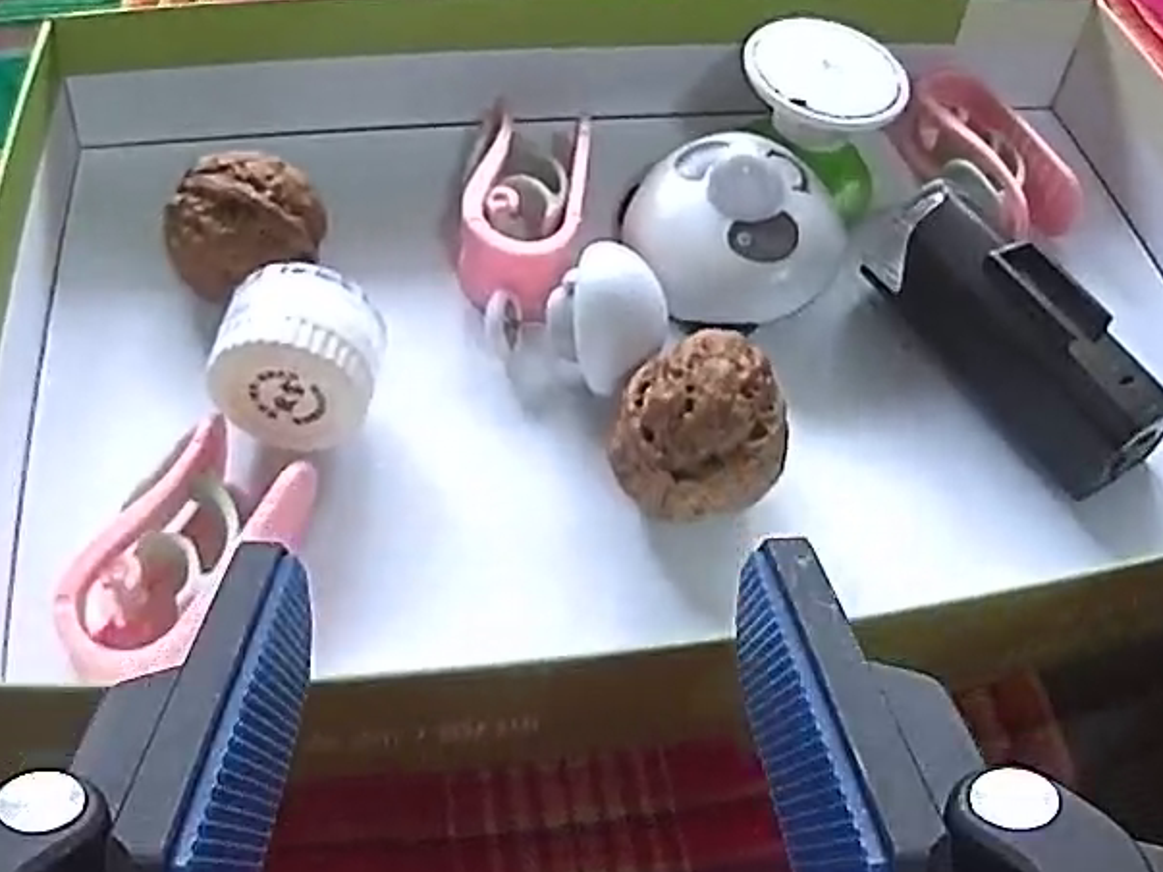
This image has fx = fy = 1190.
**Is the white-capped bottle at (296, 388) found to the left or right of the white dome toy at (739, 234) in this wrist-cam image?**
Left

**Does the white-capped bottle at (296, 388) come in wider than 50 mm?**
Nope

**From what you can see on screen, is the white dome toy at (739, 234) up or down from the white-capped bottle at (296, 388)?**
Up

